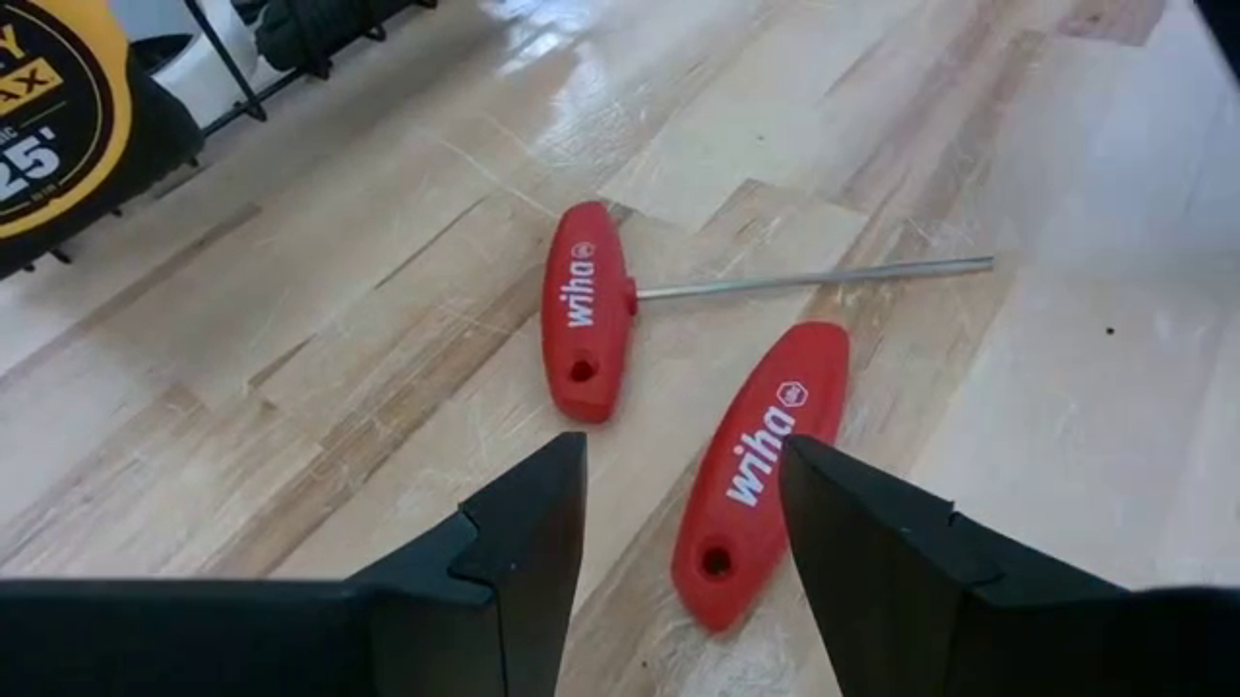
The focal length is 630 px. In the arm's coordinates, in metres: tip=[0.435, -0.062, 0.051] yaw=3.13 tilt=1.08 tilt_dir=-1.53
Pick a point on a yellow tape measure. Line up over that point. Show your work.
Yellow tape measure: pixel (49, 136)
Going straight down, the gripper lands at: (688, 535)
Gap right in the picture: about -0.143 m
Gap up in the picture: about 0.076 m
Picture right, in the arm's axes = (cos(yaw), sin(yaw)) = (cos(3.13), sin(3.13)) = (-1.000, 0.012)
Picture up, in the arm's axes = (-sin(yaw), cos(yaw)) = (-0.012, -1.000)
Move = gap right * picture right + gap up * picture up = -0.143 * (-1.000, 0.012) + 0.076 * (-0.012, -1.000) = (0.142, -0.078) m
Goal = tip + move = (0.435, -0.062) + (0.142, -0.078) = (0.577, -0.140) m
Length of the move = sqrt(0.142^2 + (-0.078)^2) = 0.162 m
Lined up already (within 0.02 m)? 0.162 >= 0.02, so no
